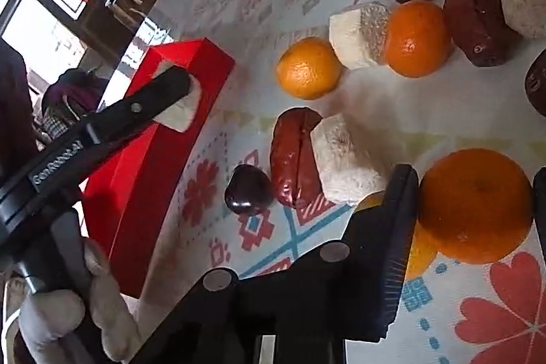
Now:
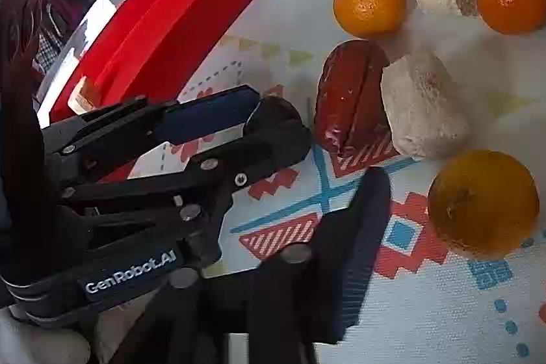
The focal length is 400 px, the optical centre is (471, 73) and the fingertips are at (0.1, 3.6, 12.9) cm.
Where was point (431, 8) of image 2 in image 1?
[354, 65]
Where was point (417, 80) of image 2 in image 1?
[330, 141]
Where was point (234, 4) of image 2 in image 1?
[214, 80]
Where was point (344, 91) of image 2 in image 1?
[286, 156]
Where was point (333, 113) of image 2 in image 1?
[281, 175]
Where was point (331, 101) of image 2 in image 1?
[278, 165]
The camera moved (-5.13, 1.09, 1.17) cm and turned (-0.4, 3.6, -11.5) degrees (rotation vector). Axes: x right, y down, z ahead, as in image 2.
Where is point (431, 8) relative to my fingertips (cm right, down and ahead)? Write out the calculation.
Same point in image 1: (354, 65)
Lens distortion: small
With the camera's turn undone = (354, 65) rotated by (0.4, -3.6, 11.5) degrees = (331, 36)
Disparity in x = 331 - 431 = -100 px
Pixels from centre = 331 - 471 = -140 px
Depth = (focal length × move right - pixels from centre × move ahead) / disparity = (400 × (-5.13) - (-140) × 1.17) / (-100) = (-2052 - (-163.8)) / (-100) = -1888.2 / (-100) = 18.9 cm
Right of the camera = (x - centre x) × depth / focal length = (431 - 471) × 18.9 / 400 = -1.9 cm
Down from the camera = (y - centre y) × depth / focal length = (8 - 73) × 18.9 / 400 = -3.1 cm
Offset = (right, down, depth) - fingertips = (-1.9, -3.1, 18.9) - (0.1, 3.6, 12.9) = (-2.0, -6.7, 6.0) cm
Is that point where the fingertips would close? no
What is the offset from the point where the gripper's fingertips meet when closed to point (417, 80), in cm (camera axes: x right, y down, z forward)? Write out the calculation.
Same point in image 1: (330, 141)
Lens distortion: small
With the camera's turn undone = (330, 141) rotated by (0.4, -3.6, 11.5) degrees = (291, 107)
Disparity in x = 291 - 417 = -126 px
Pixels from centre = 291 - 471 = -180 px
Depth = (focal length × move right - pixels from centre × move ahead) / disparity = (400 × (-5.13) - (-180) × 1.17) / (-126) = (-2052 - (-210.6)) / (-126) = -1841.4 / (-126) = 14.6 cm
Right of the camera = (x - centre x) × depth / focal length = (417 - 471) × 14.6 / 400 = -2.0 cm
Down from the camera = (y - centre y) × depth / focal length = (80 - 73) × 14.6 / 400 = 0.3 cm
Offset = (right, down, depth) - fingertips = (-2.0, 0.3, 14.6) - (0.1, 3.6, 12.9) = (-2.1, -3.3, 1.7) cm
Is that point where the fingertips would close? no
